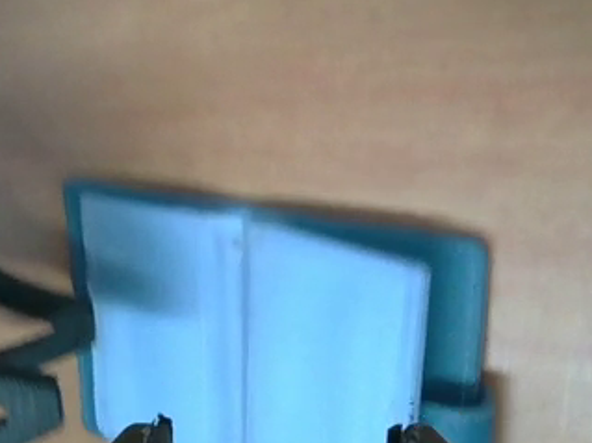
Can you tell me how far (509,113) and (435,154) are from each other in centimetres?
2.2

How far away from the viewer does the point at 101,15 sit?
9.63 inches

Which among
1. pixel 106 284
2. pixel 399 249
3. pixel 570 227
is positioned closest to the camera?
pixel 570 227

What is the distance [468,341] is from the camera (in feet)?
0.646

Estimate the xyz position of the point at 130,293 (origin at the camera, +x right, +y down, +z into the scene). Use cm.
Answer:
(-5.8, 2.5, 25.4)

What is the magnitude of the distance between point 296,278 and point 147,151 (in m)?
0.075

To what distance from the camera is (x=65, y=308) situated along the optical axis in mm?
267

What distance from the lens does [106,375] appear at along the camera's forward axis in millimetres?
271

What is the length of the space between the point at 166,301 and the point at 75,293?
0.172 feet

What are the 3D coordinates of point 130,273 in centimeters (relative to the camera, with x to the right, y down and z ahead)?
(-5.7, 1.8, 25.2)

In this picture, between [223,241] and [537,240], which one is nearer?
[537,240]

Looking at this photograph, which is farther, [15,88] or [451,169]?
[15,88]

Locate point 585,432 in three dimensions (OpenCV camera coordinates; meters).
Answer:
(0.074, 0.054, 0.190)

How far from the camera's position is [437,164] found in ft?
0.638

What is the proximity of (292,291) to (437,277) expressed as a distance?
0.042m

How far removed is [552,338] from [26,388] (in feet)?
0.470

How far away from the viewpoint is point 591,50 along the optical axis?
168mm

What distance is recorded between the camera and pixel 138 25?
0.237 m

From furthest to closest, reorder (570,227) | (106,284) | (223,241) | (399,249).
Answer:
(106,284), (223,241), (399,249), (570,227)

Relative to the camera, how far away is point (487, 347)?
19.9 centimetres

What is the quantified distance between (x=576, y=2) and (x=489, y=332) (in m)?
0.087

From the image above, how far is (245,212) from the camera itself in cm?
22.7

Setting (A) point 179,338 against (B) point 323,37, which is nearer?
(B) point 323,37
